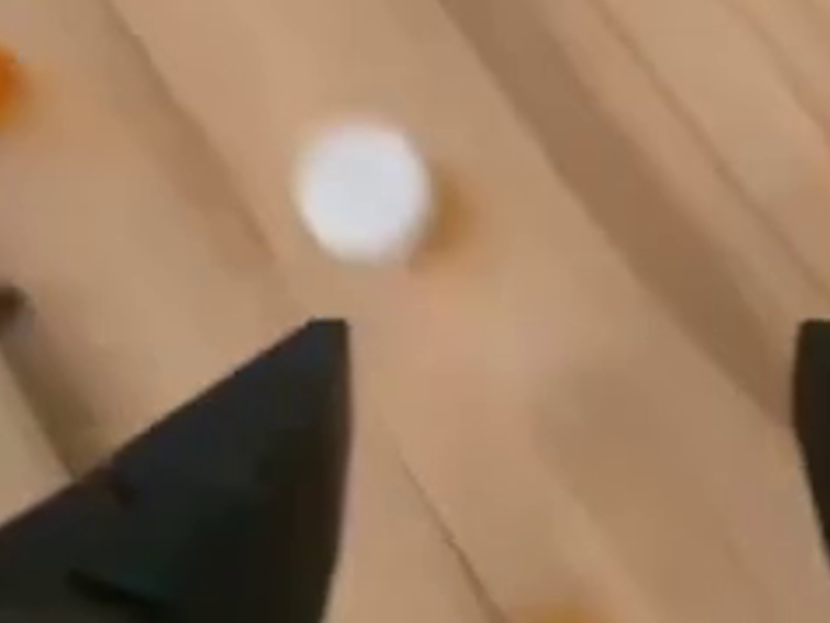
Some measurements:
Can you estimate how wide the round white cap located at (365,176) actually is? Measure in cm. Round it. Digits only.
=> 5
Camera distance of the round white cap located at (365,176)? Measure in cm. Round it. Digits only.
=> 38
